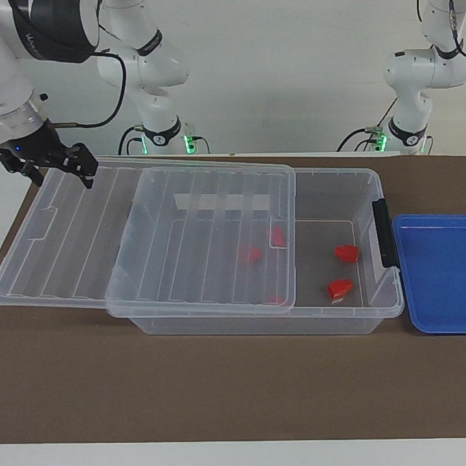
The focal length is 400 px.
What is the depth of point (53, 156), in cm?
65.7
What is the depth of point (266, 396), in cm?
83.3
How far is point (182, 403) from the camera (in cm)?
82.3
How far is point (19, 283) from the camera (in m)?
0.767
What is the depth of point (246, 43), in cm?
159.4
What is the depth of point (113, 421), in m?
0.800
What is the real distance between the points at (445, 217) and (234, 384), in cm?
69.3
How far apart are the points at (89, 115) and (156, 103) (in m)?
0.834
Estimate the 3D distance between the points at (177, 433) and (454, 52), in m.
1.144
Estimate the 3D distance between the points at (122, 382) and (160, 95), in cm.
82.2
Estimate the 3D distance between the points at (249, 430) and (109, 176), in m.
0.638
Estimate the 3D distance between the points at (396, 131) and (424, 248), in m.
0.457
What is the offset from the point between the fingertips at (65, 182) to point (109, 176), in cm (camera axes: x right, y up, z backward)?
0.4, 3.7, -17.5
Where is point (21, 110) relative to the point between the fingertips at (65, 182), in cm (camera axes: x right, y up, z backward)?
4.8, 7.5, 19.5
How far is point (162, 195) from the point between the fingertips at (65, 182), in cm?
21.7
